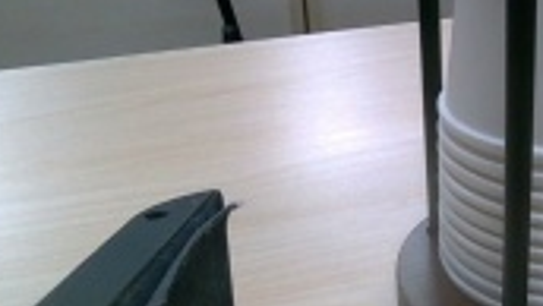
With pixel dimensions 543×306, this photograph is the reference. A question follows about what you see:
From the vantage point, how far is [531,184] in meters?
0.164

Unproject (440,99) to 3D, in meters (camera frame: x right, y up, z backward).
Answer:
(0.049, 0.016, -0.196)

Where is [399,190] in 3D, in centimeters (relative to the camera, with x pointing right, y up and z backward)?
(5.5, -1.6, -29.0)

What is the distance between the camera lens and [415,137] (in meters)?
0.339

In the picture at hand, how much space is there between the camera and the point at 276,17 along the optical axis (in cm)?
163.4

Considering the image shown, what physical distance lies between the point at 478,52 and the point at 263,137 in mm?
198

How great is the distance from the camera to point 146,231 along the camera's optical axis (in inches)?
3.50

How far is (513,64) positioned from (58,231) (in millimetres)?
208

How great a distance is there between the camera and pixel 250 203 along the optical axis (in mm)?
296

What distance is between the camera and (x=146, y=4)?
5.191 ft

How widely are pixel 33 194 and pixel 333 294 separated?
0.159 m

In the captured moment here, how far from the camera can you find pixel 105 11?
1.576m

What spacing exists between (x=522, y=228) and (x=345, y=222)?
4.68 inches

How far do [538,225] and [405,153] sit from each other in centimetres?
15.8

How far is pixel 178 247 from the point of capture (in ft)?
0.283

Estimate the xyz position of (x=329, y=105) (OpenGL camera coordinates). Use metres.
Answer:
(0.034, 0.026, -0.391)

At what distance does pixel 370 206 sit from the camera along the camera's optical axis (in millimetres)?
279

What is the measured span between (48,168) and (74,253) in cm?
8.7
